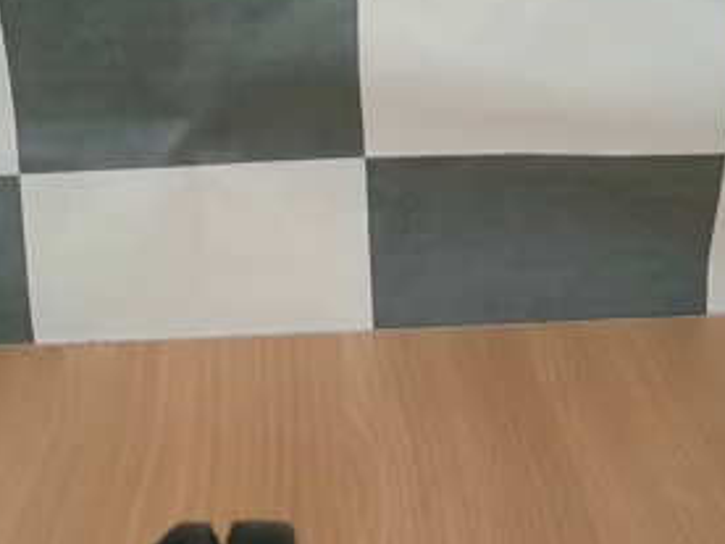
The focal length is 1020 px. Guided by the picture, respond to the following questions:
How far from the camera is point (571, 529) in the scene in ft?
1.163

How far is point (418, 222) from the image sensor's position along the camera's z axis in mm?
468

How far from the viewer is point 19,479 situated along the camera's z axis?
380mm

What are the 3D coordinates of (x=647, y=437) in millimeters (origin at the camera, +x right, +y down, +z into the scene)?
(112, 65, 400)

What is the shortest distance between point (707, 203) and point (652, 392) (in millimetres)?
92

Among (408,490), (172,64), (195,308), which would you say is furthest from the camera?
(195,308)

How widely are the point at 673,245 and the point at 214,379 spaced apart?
21.6cm

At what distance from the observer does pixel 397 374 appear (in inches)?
17.42

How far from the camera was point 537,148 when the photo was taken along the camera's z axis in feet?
1.480

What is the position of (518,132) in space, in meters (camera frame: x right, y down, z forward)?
(0.068, -0.061, 0.449)

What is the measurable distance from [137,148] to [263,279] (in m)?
0.082

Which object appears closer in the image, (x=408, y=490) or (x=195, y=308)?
(x=408, y=490)

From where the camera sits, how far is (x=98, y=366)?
0.450 m

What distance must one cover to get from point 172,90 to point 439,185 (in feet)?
0.414

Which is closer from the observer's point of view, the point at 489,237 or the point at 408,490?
the point at 408,490

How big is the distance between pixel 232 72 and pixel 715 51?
20.5 centimetres

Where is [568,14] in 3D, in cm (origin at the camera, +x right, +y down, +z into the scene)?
(8.6, -10.7, 42.8)

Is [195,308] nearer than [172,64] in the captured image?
No

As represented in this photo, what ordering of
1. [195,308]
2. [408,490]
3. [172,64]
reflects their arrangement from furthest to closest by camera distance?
[195,308] > [172,64] > [408,490]

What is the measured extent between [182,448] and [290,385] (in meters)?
0.058

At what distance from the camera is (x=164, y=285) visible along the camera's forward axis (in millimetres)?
470

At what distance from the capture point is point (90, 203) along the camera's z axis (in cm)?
46.1

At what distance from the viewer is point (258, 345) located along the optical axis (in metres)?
0.463
